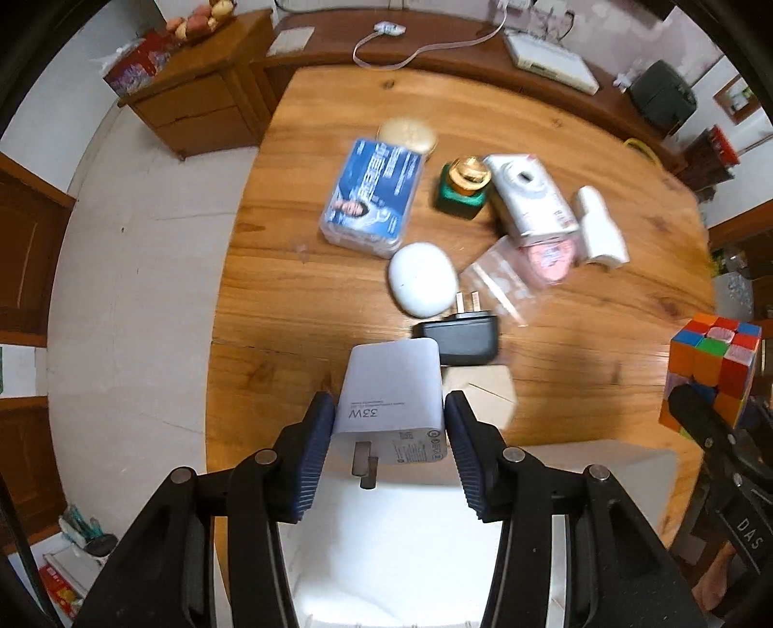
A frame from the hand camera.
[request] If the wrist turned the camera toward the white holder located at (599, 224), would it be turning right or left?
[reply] right
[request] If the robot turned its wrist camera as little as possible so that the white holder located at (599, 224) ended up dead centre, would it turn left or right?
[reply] right
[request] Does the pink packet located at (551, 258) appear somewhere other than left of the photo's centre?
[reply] yes
